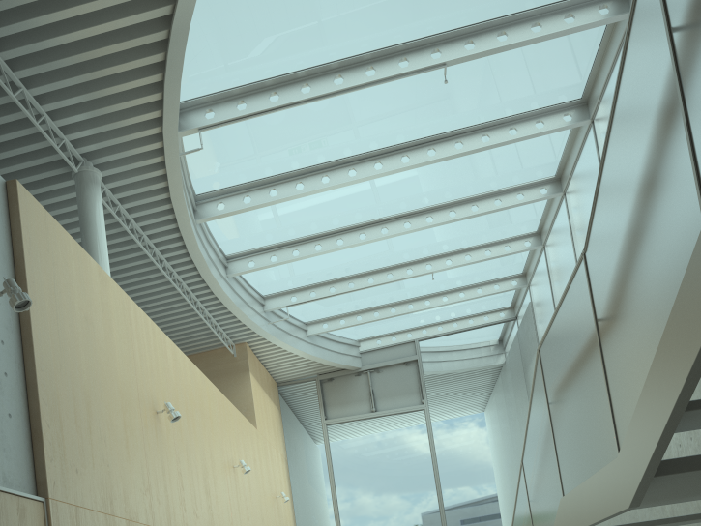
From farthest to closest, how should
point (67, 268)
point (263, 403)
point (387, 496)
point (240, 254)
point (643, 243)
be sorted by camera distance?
point (387, 496), point (263, 403), point (240, 254), point (67, 268), point (643, 243)

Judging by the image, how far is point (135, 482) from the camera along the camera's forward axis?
6442mm

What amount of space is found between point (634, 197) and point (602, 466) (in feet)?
4.78

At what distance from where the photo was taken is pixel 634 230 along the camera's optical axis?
131 inches

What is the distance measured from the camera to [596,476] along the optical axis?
13.6 feet

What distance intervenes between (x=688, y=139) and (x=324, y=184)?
7.23 metres

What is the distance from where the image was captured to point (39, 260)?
5.64m

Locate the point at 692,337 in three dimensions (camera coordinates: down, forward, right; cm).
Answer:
(24, 273, 111)

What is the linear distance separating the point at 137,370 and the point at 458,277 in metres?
7.81

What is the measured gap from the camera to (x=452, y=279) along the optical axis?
14.2 meters

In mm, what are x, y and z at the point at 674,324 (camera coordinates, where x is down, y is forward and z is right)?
(207, 2893, 1107)

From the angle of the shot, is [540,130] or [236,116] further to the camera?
[540,130]

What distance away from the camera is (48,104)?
6.96m

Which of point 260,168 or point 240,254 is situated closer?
point 260,168

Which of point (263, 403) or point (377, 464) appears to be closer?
point (263, 403)

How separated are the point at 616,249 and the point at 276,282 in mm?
9291

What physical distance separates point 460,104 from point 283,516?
753 cm

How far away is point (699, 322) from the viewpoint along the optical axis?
2.67 metres

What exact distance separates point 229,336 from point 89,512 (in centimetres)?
756

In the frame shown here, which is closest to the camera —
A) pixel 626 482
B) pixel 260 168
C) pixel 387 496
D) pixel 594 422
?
pixel 626 482

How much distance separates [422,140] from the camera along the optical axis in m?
9.83

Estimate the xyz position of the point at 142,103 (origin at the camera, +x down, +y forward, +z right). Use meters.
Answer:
(-1.20, 7.24, -1.66)

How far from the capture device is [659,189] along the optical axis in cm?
303
